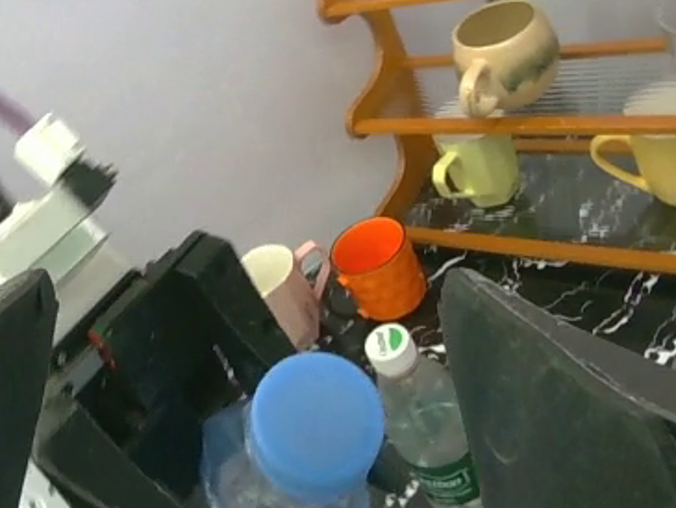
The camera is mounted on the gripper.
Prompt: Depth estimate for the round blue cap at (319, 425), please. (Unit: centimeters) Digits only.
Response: 18

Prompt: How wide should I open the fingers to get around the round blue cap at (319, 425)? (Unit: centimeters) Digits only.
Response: 3

